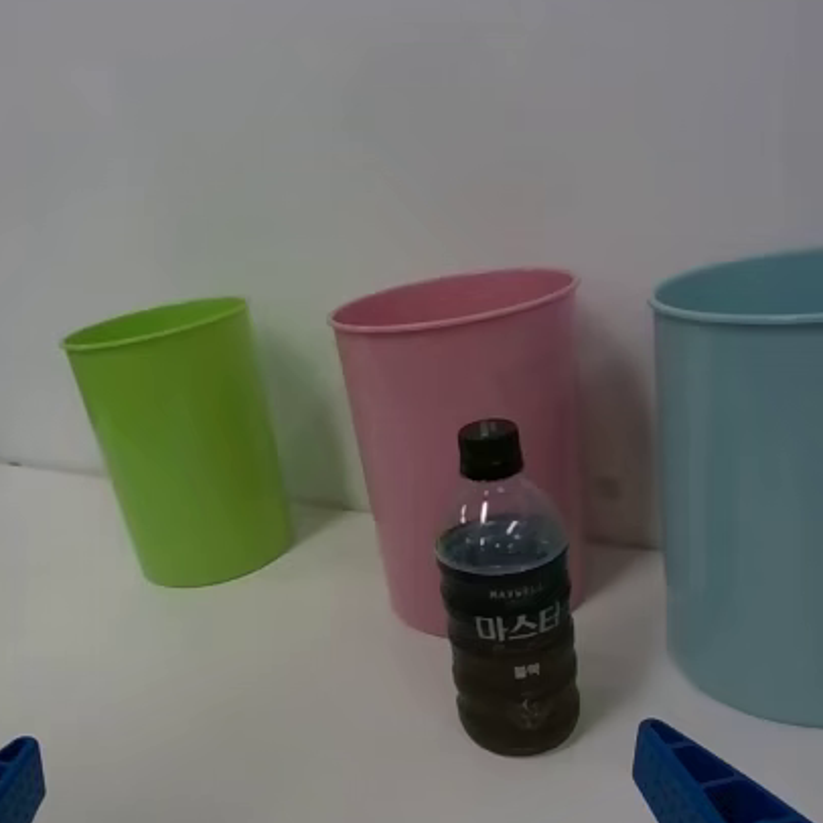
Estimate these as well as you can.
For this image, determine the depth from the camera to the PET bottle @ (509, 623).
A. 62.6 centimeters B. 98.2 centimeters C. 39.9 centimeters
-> C.
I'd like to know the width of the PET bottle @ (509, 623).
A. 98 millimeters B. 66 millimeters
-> B.
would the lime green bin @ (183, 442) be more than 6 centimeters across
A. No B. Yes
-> B.
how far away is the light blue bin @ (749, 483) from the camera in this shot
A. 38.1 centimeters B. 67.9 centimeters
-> A.
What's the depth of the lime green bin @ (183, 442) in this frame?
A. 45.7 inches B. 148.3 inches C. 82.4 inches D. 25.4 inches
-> D.
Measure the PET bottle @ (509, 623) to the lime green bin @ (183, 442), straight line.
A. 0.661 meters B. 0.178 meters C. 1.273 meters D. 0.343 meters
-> D.
